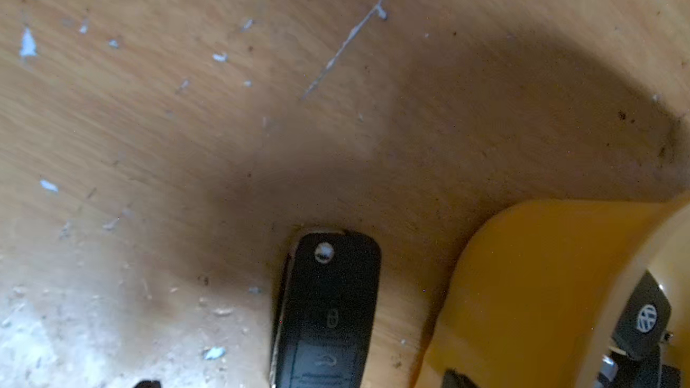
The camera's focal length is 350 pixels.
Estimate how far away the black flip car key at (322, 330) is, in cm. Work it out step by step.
Real size ≈ 3.2 cm
Edges: (277, 325), (370, 337)
Size in the image = sqrt((370 - 277)^2 + (337 - 325)^2) = 94 px
Depth = focal length * real size / size in the image = 350 * 3.2 / 94 = 11.9 cm
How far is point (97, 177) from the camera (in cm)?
11.0
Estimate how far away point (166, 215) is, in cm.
11.6
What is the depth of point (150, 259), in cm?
11.6
